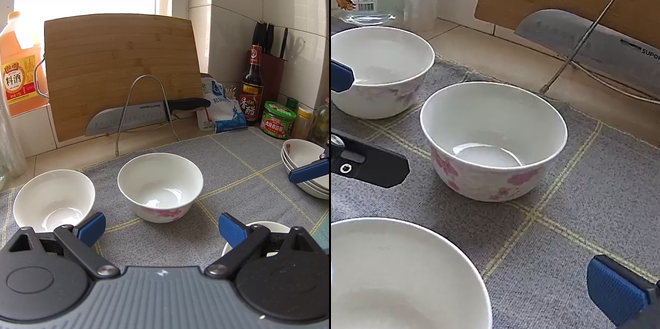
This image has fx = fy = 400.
How far does point [374, 42] sit from the shallow bowl at pixel [393, 289]?
A. 10.4 inches B. 19.4 inches
=> A.
For my depth test, please say which of point [508, 21] and the flowered bowl at pixel [493, 139] is the farther object.
A. point [508, 21] B. the flowered bowl at pixel [493, 139]
=> A.
Range to the shallow bowl at pixel [393, 289]?
A. 8.6 inches B. 14.0 inches C. 22.9 inches
=> A.
